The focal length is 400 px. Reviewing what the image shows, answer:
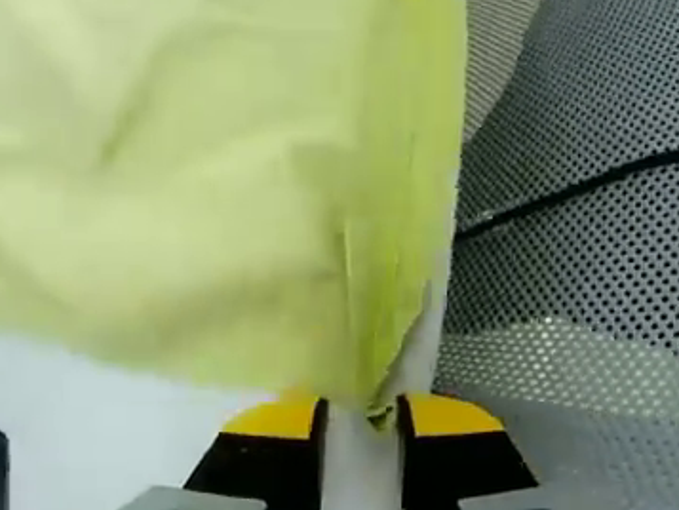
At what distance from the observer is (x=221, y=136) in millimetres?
141

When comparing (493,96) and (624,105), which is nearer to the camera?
(624,105)

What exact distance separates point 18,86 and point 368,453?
211mm

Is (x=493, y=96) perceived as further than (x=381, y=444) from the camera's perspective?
Yes

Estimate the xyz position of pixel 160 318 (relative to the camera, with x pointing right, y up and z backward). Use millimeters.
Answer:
(-62, -23, -130)

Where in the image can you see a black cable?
[664, 160]

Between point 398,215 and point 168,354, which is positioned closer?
point 168,354

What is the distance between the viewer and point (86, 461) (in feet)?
0.384

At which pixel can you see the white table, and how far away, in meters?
[115,427], 0.122 meters

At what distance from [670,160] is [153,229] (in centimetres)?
18.5

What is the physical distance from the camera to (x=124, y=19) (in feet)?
0.452

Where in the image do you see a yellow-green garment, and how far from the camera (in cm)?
(151, 86), 13.7 cm

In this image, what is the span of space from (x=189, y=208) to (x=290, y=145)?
4.4cm

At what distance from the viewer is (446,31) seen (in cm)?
16.5

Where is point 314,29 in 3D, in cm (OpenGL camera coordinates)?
(-1.1, 9.6, -15.4)

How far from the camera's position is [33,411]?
115mm

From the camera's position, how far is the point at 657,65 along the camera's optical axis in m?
0.109

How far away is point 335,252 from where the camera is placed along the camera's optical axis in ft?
0.471

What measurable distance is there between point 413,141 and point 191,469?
0.152 meters

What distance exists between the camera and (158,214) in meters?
0.134
